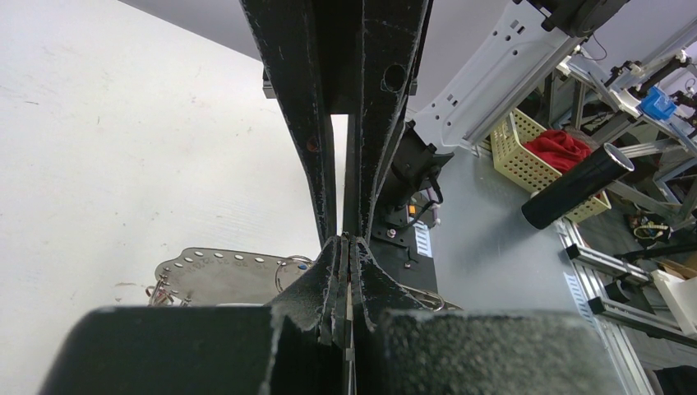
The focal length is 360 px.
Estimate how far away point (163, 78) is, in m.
0.54
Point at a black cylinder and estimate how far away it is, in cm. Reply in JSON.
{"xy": [606, 164], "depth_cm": 65.4}
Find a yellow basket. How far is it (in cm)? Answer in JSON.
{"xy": [519, 164], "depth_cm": 82.3}
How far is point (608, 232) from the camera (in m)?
3.07
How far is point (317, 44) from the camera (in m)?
0.12
